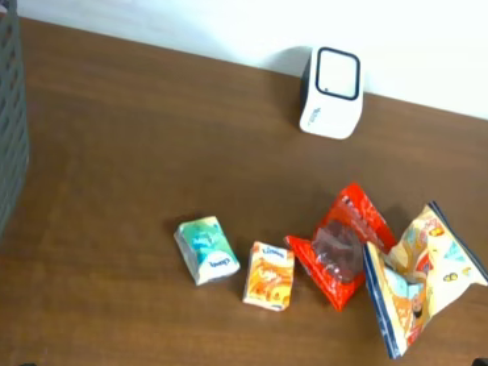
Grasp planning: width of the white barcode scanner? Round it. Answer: 9 centimetres
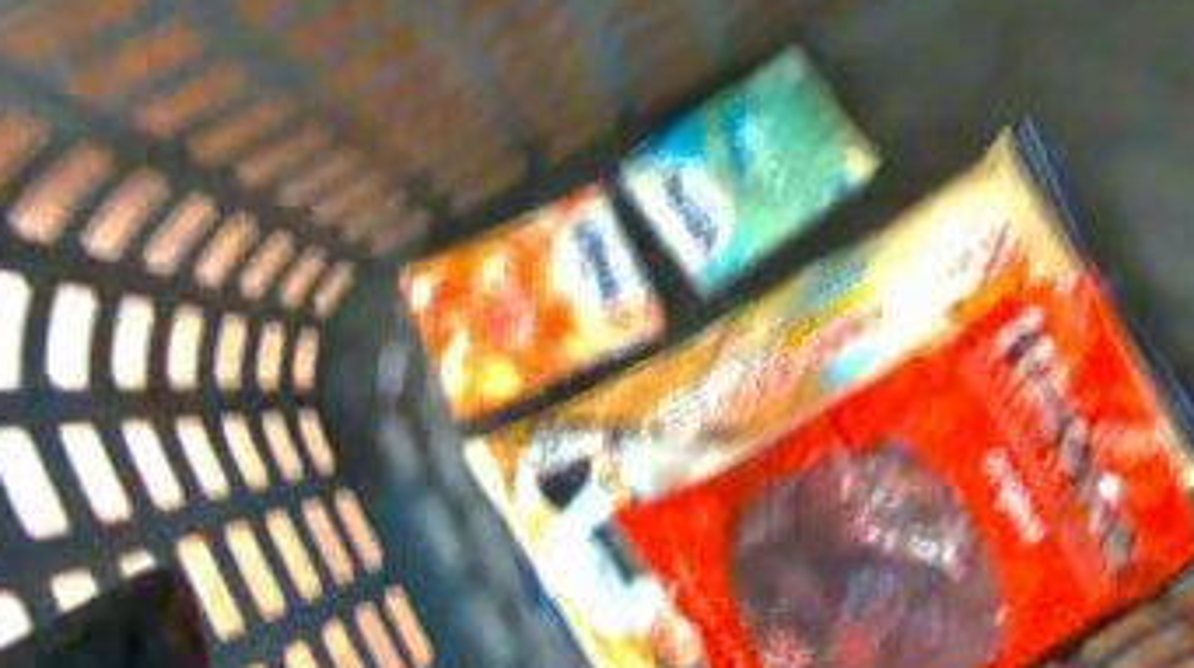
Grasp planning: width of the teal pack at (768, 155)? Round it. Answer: 7 centimetres
